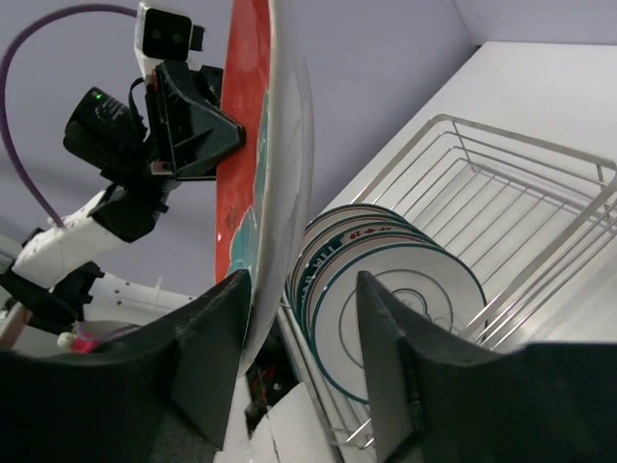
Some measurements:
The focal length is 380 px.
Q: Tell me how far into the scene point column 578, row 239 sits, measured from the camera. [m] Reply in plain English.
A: The distance between the lens and point column 578, row 239 is 0.384 m.
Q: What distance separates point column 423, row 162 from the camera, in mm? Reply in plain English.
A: The distance between the lens and point column 423, row 162 is 726 mm.
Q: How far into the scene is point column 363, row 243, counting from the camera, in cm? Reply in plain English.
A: From the lens, point column 363, row 243 is about 40.5 cm away.
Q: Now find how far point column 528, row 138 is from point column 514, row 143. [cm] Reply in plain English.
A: The distance from point column 514, row 143 to point column 528, row 138 is 16.2 cm.
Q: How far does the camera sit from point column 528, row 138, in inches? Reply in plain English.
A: From where the picture was taken, point column 528, row 138 is about 17.8 in away.
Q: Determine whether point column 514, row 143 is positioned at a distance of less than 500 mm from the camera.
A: No.
